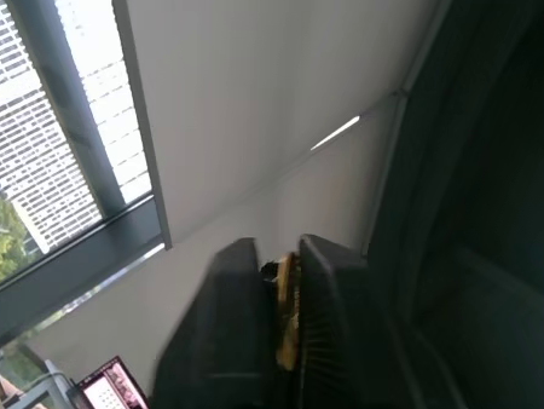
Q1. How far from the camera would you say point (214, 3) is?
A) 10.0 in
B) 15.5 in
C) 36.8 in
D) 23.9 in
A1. C)

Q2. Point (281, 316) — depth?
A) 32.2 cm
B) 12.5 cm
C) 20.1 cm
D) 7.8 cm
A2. D)

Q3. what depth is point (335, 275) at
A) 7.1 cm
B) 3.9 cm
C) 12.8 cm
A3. A)

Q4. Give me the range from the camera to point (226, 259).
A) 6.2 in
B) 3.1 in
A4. B)

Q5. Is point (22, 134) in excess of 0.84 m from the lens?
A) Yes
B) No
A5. A)

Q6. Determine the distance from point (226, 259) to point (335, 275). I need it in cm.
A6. 1.9 cm

